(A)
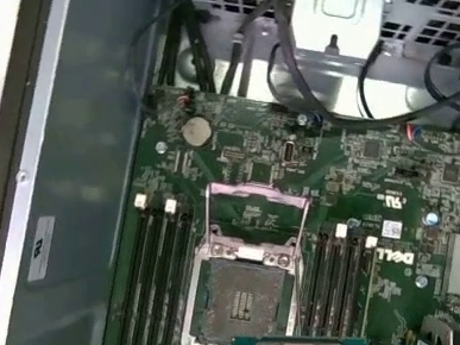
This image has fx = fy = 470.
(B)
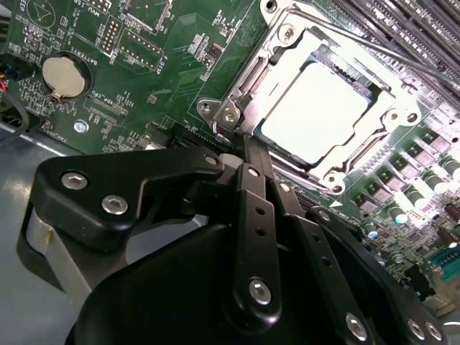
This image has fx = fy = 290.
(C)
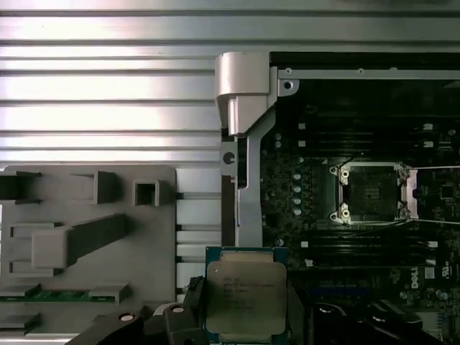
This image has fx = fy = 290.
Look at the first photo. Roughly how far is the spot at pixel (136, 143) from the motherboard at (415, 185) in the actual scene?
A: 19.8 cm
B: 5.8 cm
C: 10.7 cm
A
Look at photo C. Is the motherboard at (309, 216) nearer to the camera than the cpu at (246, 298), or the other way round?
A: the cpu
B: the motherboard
A
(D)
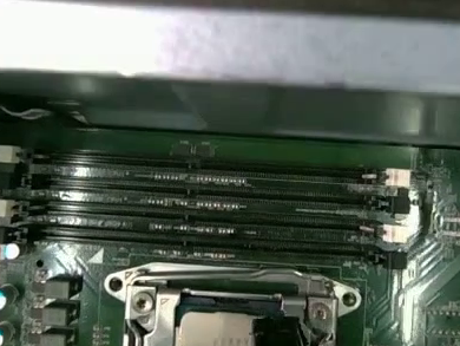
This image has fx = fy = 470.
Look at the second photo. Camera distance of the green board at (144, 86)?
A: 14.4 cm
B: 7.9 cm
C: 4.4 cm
A
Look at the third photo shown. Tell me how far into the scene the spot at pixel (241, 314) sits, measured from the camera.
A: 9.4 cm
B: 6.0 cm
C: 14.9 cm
C
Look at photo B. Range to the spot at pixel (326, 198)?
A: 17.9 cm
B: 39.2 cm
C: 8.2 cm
A
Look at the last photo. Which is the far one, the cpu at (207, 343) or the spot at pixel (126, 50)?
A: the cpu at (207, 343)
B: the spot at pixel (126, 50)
A
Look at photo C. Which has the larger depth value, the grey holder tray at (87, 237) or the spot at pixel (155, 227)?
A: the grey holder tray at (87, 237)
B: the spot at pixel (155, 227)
B
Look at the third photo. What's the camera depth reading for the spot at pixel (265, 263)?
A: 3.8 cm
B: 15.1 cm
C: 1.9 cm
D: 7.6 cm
B
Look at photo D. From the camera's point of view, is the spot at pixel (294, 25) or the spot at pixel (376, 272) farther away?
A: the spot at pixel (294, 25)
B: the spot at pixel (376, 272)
B
